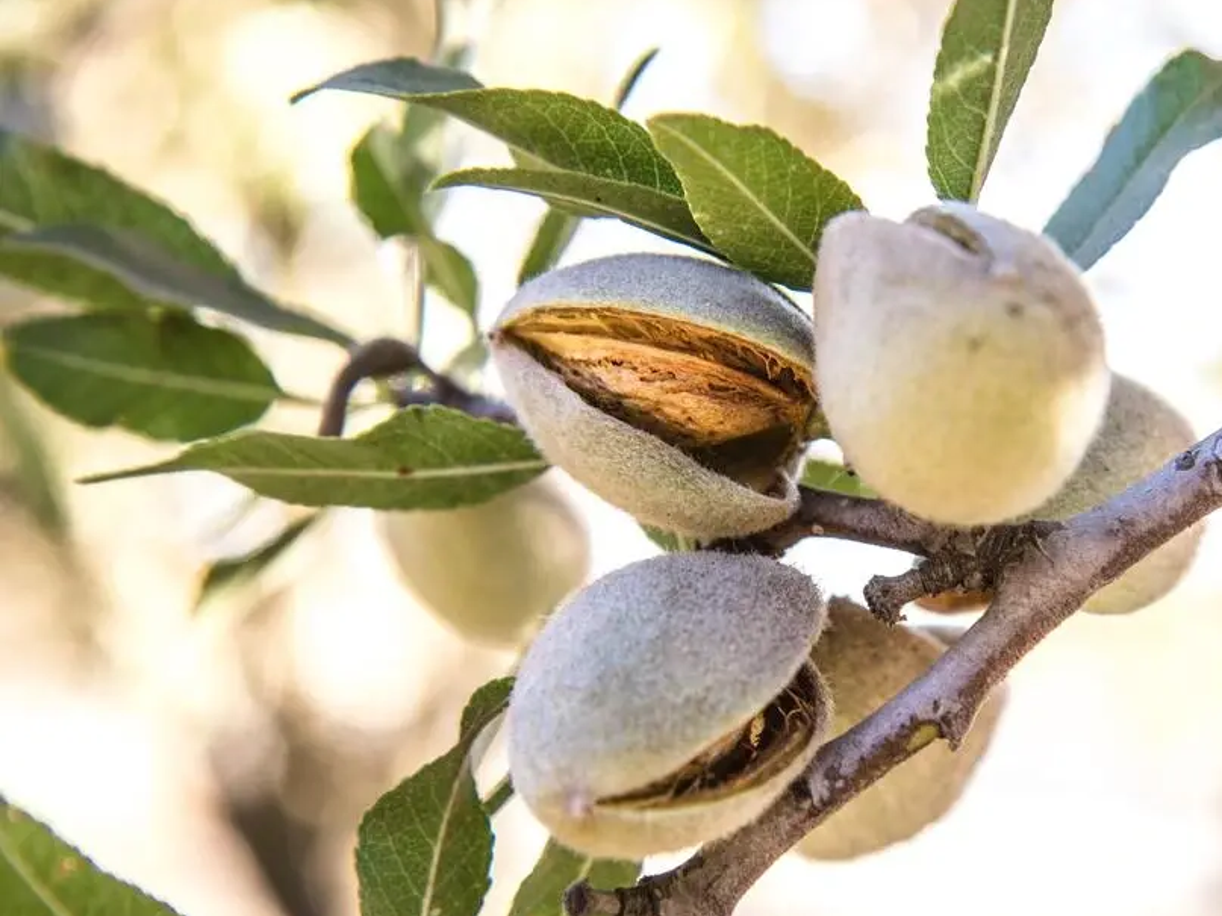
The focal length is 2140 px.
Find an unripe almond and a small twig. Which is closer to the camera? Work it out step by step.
Unripe almond: pixel (663, 386), depth: about 24.6 cm
Small twig: pixel (361, 370), depth: about 30.5 cm
Comparison: 24.6 < 30.5
Closer to the camera: unripe almond
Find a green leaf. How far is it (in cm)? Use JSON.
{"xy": [371, 461], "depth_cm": 27.1}
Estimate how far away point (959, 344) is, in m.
0.203
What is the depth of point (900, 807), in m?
0.268
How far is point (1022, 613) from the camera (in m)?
0.233
